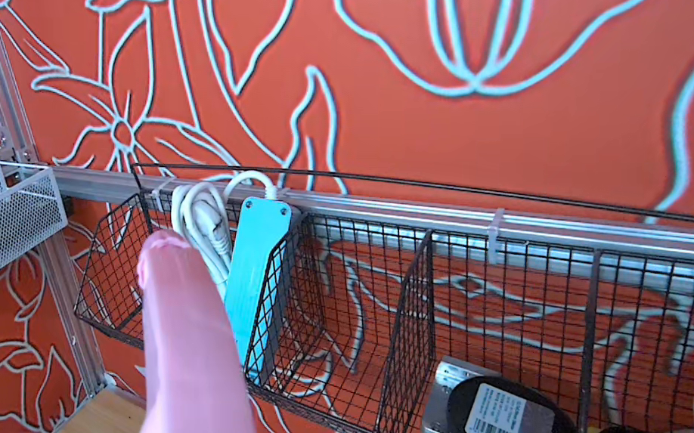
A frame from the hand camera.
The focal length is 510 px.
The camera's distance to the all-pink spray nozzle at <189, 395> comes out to 3.1in.
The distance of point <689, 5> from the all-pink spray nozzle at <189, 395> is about 15.3in.
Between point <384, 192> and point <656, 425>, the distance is 10.5in.
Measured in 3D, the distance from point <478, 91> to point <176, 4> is 11.6in.
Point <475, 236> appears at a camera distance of 17.3in.
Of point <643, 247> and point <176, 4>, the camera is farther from point <176, 4>.
